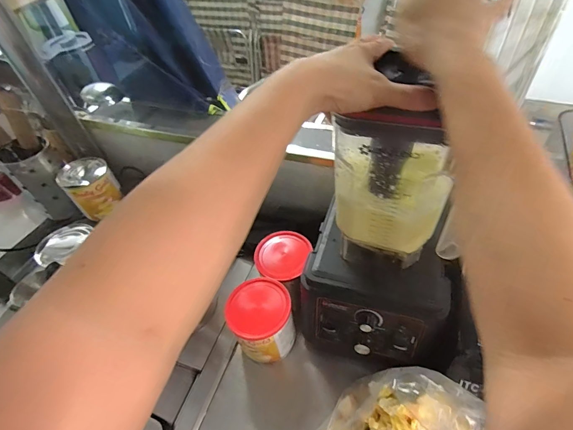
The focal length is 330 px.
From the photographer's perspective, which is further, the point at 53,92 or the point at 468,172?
the point at 53,92

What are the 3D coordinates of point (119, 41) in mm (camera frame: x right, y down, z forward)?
(-1052, -1106, 2248)

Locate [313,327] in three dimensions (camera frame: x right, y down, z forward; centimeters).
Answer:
(4.5, 17.6, 52.1)

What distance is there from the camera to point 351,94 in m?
0.262

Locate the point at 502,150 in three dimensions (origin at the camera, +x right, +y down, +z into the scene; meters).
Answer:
(0.132, -0.039, 0.192)

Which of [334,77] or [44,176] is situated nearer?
[334,77]

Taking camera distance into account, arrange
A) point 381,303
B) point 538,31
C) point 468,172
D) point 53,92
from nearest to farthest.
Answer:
point 468,172
point 381,303
point 53,92
point 538,31

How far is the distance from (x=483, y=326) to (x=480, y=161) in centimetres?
10.2

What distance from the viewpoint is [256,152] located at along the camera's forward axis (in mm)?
220

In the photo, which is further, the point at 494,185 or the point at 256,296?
the point at 256,296

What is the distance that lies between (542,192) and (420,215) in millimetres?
204

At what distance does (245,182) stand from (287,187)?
19.37 inches

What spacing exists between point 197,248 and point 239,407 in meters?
0.452

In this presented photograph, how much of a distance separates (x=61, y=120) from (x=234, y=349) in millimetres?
625

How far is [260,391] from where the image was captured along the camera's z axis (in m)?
0.552

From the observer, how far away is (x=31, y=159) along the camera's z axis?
76.0cm

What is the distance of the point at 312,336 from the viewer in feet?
1.783

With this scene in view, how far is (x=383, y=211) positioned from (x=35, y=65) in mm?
714

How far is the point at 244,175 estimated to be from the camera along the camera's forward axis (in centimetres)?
21.6

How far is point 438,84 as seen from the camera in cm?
22.9

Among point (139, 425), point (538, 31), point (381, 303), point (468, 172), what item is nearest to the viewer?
point (139, 425)

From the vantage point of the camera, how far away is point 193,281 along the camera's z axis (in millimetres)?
194

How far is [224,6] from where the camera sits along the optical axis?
229.9 cm
